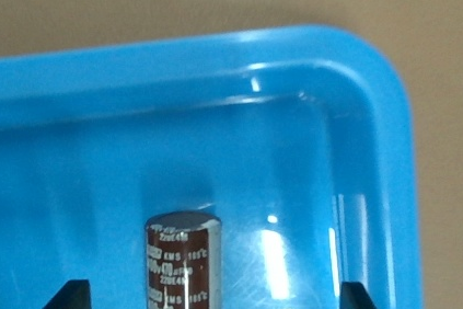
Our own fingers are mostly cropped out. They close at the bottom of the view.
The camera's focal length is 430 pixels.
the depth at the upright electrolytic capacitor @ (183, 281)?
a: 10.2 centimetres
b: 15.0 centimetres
b: 15.0 centimetres

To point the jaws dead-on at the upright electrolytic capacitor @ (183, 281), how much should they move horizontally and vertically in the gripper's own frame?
1.1 centimetres to the left / 1.5 centimetres up.

